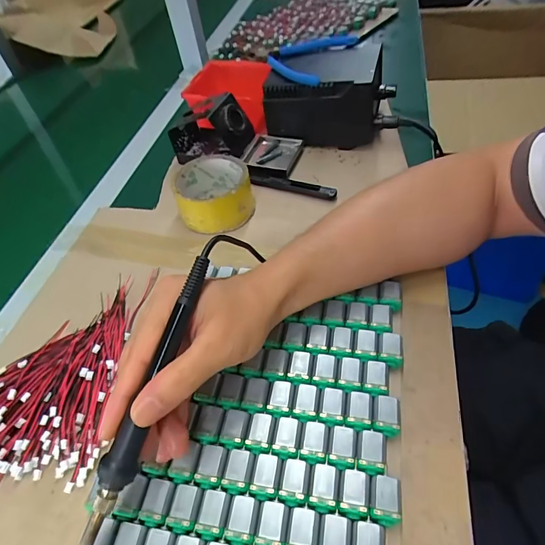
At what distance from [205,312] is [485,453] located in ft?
1.05

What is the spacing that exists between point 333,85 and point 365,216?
8.49 inches

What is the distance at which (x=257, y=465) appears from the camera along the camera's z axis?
263 millimetres

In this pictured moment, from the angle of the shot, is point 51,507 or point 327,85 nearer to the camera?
point 51,507

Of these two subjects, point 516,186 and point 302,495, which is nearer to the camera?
point 302,495

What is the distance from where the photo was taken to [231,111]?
46.7 centimetres

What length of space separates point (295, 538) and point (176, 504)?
78 millimetres

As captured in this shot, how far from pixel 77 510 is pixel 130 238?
262 millimetres

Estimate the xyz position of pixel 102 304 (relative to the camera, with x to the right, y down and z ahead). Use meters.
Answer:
(-0.163, 0.030, 0.371)

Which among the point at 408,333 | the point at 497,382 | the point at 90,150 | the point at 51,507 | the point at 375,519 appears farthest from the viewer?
the point at 90,150

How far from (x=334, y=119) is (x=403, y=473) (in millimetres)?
391

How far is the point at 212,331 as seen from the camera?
0.24 meters

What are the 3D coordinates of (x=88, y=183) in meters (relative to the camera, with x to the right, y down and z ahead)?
(-0.507, -0.246, 1.064)

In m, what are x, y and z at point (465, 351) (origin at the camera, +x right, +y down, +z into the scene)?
(0.229, 0.094, 0.457)

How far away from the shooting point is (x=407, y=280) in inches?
14.25

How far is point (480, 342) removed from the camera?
474 millimetres

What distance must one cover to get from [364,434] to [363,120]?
369 millimetres

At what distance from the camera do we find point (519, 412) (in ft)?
1.29

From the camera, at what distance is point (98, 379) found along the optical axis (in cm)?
32.5

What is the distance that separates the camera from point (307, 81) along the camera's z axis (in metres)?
0.45

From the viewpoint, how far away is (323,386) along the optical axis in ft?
0.97

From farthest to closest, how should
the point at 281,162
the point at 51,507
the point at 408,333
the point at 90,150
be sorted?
1. the point at 90,150
2. the point at 281,162
3. the point at 408,333
4. the point at 51,507

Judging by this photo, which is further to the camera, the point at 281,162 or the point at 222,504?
the point at 281,162
